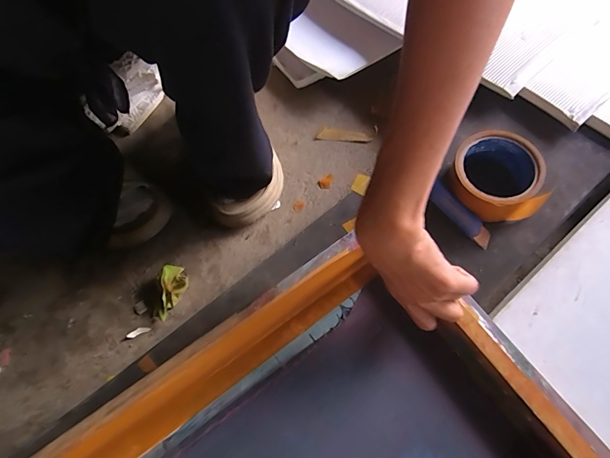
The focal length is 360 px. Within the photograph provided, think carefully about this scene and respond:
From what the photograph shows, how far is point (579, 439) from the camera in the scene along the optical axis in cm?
28.5

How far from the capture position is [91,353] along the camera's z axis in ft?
1.451

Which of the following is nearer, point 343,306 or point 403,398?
point 403,398

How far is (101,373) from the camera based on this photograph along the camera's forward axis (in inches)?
17.00

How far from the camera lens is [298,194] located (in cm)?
51.1

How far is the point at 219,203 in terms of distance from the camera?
477 mm

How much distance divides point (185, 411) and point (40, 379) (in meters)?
0.214

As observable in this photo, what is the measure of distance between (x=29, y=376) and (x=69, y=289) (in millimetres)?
104

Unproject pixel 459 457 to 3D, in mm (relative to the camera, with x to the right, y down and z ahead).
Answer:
(135, 198, 306)

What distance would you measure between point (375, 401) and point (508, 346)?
0.130 m

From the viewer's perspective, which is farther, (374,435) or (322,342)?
(322,342)

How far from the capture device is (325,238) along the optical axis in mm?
412

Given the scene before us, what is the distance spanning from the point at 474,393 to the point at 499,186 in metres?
0.227

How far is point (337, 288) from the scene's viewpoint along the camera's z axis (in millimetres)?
380

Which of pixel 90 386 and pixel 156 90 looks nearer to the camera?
pixel 90 386

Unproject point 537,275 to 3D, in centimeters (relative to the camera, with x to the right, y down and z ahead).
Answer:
(24.6, 4.9, 36.8)

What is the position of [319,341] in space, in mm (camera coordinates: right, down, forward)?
(15, 113, 363)

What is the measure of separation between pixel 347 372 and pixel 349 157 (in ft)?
0.969

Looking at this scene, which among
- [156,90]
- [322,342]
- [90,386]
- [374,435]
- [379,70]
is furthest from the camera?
[156,90]

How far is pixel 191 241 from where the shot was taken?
1.632ft

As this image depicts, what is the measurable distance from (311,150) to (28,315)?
1.390 ft

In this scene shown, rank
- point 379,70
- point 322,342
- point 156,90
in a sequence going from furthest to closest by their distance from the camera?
point 156,90
point 379,70
point 322,342

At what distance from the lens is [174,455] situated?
33.1 cm
